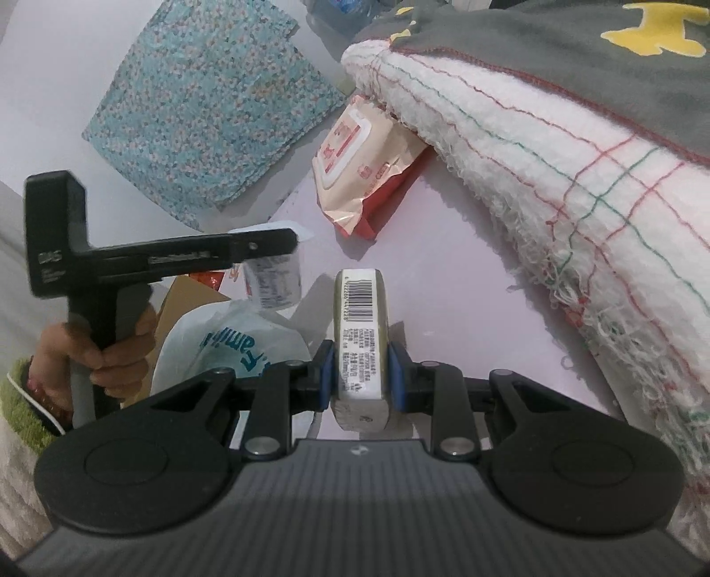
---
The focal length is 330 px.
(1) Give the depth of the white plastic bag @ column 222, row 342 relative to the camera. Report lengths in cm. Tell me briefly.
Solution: 26.4 cm from the camera.
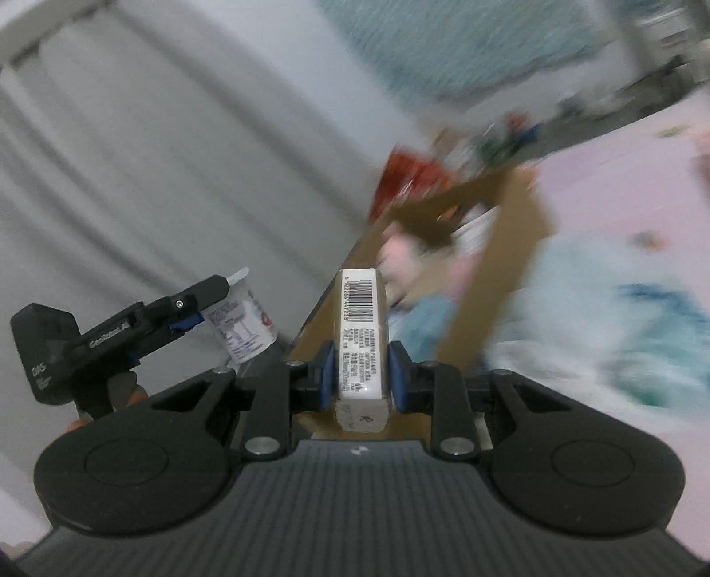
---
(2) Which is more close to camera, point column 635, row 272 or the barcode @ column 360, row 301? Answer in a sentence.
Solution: The barcode @ column 360, row 301 is nearer.
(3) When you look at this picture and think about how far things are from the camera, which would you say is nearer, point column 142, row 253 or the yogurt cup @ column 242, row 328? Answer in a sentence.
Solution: I'd say the yogurt cup @ column 242, row 328.
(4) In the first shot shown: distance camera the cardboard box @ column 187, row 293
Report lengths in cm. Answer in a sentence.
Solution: It's 47.2 cm away.
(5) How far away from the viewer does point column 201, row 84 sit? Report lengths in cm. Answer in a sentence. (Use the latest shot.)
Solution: It's 141.6 cm away.
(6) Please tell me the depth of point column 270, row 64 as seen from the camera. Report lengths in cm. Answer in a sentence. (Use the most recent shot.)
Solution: It's 144.5 cm away.
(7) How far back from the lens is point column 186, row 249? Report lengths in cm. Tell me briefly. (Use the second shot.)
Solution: About 148.2 cm from the camera.
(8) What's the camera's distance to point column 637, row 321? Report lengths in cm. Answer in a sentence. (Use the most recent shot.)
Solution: Its depth is about 18.0 cm.
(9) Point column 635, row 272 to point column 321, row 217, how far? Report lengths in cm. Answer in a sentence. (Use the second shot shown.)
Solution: It comes to 168.1 cm.
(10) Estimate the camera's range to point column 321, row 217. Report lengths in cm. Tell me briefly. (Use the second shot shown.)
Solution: Roughly 178.6 cm.
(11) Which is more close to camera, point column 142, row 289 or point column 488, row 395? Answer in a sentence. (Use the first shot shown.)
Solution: Point column 488, row 395 is closer to the camera.
